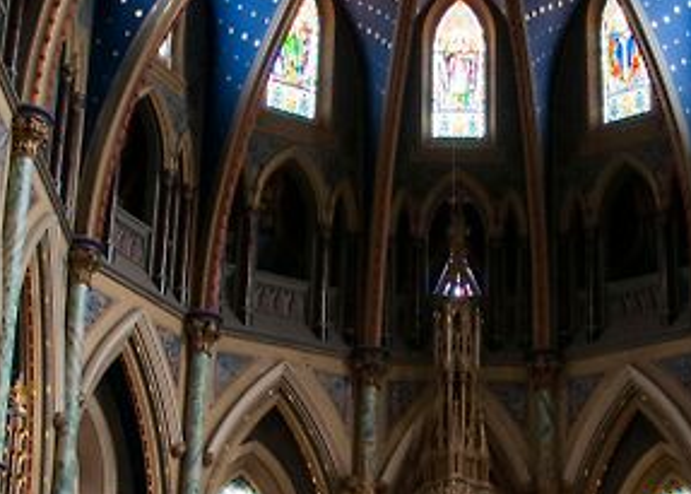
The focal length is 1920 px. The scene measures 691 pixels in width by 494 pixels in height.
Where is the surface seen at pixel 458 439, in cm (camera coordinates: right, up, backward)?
(179, -305, -3037)

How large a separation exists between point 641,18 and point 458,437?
757 centimetres

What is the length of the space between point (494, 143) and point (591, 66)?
7.23 feet

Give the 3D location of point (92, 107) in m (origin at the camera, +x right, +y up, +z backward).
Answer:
(-3.77, 2.07, -29.20)

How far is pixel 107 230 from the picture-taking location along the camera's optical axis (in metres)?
29.8

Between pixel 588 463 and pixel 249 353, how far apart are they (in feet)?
19.6

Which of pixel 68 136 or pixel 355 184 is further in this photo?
pixel 355 184

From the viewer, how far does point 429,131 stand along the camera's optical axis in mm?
34838

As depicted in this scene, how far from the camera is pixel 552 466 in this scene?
31.9 m

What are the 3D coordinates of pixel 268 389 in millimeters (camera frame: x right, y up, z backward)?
(-1276, -2353, -31882)

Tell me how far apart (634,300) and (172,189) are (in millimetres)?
8042

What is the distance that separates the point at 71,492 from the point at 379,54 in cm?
1086

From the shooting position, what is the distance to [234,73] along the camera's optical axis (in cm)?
3231

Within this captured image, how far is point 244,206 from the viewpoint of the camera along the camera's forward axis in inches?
1303

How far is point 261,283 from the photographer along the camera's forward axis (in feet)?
108

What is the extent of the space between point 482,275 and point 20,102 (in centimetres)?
1119

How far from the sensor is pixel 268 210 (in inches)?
1325

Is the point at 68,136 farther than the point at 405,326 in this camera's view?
No

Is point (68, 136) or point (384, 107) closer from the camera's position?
point (68, 136)

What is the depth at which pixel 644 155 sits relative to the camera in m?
33.3

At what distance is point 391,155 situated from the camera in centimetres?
3330
